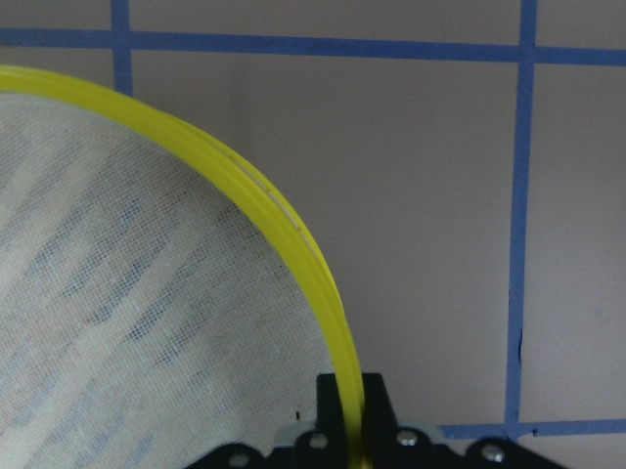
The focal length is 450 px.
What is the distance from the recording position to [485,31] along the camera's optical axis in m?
0.26

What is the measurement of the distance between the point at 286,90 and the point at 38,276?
162 millimetres

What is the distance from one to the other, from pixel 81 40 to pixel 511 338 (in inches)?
12.20

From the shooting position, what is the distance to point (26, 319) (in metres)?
0.16

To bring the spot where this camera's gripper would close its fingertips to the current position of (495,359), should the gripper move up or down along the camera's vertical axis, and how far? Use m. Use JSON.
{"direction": "down", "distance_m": 0.022}

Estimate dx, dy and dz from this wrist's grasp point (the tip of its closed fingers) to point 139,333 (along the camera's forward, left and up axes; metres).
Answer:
(0.000, 0.074, 0.024)

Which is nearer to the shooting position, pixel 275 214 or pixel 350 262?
pixel 275 214

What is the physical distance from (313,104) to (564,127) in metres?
0.15

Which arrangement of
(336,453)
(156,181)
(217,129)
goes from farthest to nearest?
1. (217,129)
2. (156,181)
3. (336,453)

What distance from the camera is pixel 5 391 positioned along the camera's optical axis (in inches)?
6.31

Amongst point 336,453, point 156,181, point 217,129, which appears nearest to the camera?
point 336,453

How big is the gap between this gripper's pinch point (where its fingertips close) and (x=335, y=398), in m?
0.02

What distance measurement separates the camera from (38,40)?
24.7cm

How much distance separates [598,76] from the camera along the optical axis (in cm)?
27.2

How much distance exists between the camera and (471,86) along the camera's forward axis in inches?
10.51

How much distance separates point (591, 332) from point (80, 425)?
0.29m

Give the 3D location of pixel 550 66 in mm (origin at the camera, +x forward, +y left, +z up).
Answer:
(269, -138, 98)

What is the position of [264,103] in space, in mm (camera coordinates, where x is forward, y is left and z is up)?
(259, 31, 74)

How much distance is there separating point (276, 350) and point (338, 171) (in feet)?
0.45

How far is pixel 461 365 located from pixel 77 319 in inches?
8.82

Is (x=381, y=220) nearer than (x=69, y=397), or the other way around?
(x=69, y=397)

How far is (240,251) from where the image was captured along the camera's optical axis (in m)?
0.15

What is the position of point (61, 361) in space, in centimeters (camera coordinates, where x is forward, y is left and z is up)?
(16.1, 9.2, -4.6)

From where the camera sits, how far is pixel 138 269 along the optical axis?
157 mm

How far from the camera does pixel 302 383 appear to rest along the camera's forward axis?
157 millimetres

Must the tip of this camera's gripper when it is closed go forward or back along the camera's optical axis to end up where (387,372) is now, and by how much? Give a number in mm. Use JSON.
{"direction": "forward", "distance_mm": 125}
